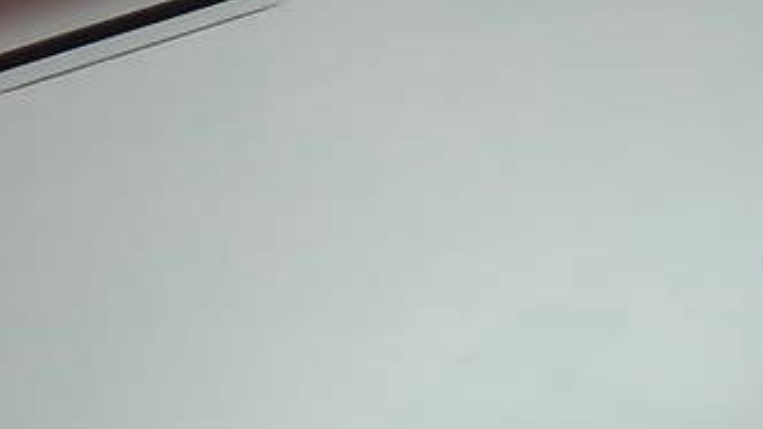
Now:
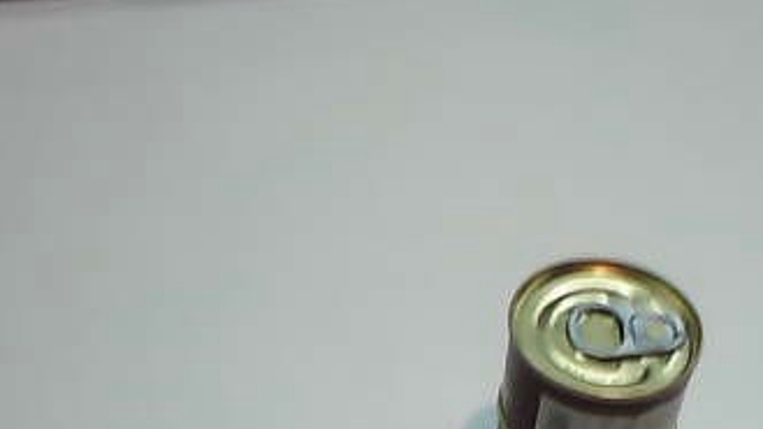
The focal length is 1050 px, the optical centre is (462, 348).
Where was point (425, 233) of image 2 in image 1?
[354, 326]
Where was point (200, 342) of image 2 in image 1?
out of view
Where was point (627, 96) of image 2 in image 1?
[536, 110]
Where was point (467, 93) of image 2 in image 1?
[371, 139]
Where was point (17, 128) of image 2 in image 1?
out of view
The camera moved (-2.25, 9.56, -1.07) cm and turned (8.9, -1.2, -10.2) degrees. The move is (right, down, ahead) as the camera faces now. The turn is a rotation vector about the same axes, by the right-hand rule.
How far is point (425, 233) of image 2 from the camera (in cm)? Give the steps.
In image 1: (354, 326)
Lens distortion: small
Without the rotation = (354, 326) rotated by (-8.9, 1.2, 10.2) degrees = (366, 472)
Disparity in y = 472 - 233 = 239 px
Pixels from centre = 472 - 348 = 124 px
Depth = (focal length * move down - pixels from centre * move ahead) / disparity = (1050 * 9.56 - 124 * (-1.07)) / 239 = (10038 - (-132.68)) / 239 = 10170.68 / 239 = 42.6 cm
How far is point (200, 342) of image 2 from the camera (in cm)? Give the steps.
In image 1: out of view, so can't triangulate
Depth ≈ 37.6 cm
